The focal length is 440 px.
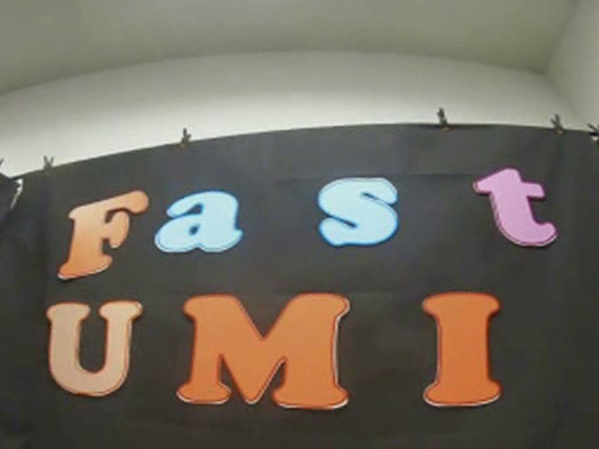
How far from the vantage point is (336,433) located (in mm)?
877

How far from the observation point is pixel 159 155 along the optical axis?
53.13 inches

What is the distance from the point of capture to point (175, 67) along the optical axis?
6.942ft

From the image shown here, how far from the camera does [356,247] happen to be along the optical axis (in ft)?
3.603

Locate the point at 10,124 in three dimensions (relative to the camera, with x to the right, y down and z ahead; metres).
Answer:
(-1.551, -0.735, 1.995)

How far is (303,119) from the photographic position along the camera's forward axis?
190.3 centimetres

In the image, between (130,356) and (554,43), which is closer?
(130,356)

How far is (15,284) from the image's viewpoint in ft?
3.887

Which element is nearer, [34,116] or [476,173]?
[476,173]

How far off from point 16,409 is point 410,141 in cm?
149.8

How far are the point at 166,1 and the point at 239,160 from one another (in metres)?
1.403

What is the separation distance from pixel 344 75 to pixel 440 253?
1.416 m

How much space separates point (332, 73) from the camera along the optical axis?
6.888 feet

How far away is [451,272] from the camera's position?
3.401 ft

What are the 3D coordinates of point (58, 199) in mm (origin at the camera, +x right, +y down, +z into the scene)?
(-813, -136, 1340)

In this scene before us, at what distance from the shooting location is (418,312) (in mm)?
996

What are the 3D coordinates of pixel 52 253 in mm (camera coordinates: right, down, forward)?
(-786, 75, 1244)

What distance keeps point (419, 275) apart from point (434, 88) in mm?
1489

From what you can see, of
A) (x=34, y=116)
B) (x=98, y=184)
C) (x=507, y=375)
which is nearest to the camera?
(x=507, y=375)

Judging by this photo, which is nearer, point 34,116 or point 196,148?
point 196,148

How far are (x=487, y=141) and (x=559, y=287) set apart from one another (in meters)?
0.532

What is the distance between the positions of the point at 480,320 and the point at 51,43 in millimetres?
2539

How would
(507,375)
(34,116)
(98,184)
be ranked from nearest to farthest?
(507,375)
(98,184)
(34,116)
